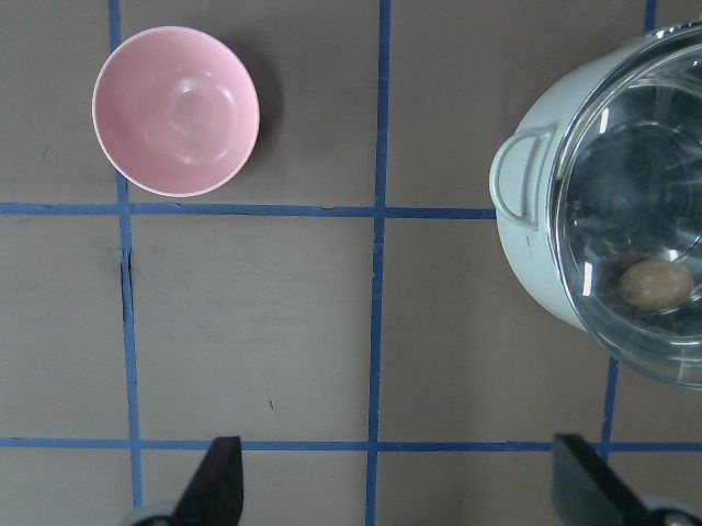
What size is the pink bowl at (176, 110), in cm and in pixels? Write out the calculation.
True span ≈ 13.4 cm
Edges: (176, 26), (176, 196)
Apparent span = 196 − 26 = 170 px
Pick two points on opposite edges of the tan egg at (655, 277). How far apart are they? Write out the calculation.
True span ≈ 4.5 cm
Edges: (655, 259), (655, 311)
Apparent span = 311 − 259 = 52 px
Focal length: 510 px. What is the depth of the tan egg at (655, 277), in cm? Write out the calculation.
Depth = focal length × true span ÷ apparent span = 510 × 4.5 ÷ 52 = 44.1 cm
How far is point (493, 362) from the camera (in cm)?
50.6
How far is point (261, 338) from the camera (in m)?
0.498
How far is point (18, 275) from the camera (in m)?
0.485
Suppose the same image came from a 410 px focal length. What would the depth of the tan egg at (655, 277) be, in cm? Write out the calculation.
Depth = focal length × true span ÷ apparent span = 410 × 4.5 ÷ 52 = 35.5 cm
